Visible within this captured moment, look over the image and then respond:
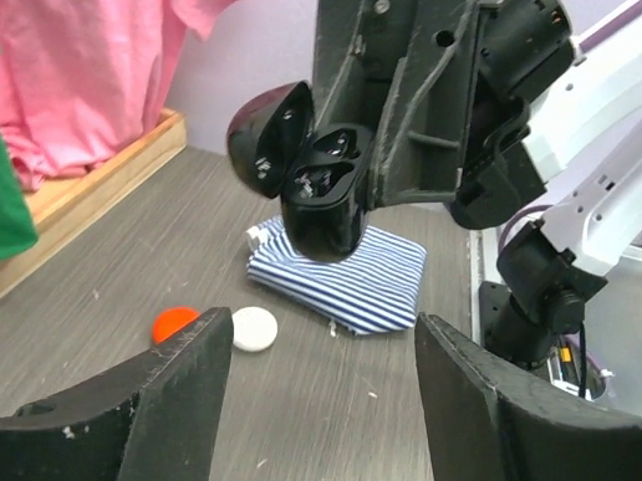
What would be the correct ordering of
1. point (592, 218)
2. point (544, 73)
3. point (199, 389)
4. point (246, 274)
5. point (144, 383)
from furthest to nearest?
point (246, 274)
point (592, 218)
point (544, 73)
point (199, 389)
point (144, 383)

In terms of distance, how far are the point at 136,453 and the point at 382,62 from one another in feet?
0.541

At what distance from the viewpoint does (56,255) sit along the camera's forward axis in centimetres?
53.2

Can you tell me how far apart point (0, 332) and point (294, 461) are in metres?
0.293

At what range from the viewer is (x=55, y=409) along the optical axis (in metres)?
0.071

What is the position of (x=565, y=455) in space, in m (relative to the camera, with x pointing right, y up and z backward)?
(0.028, -0.025, -0.054)

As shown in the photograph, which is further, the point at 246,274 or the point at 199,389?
the point at 246,274

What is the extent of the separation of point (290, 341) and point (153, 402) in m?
0.415

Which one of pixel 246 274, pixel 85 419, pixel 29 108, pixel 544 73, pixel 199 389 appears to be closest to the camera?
pixel 85 419

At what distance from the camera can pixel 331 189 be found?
0.132 metres

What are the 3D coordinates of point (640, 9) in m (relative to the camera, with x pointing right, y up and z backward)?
(0.203, 0.147, -0.311)

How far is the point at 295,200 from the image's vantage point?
13.0cm

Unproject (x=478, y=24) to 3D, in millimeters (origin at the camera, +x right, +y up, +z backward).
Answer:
(65, 89, -203)

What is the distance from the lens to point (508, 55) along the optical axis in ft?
0.894

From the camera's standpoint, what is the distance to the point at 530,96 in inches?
11.61

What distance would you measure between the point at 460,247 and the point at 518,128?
373 mm

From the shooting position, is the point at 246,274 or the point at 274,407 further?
the point at 246,274

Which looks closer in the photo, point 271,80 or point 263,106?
point 263,106

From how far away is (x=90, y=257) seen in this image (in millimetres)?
537

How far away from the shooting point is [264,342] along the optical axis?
0.470 metres

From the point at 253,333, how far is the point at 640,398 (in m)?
0.414

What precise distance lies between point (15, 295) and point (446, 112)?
470 mm

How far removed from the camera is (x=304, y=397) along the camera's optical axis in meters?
0.440
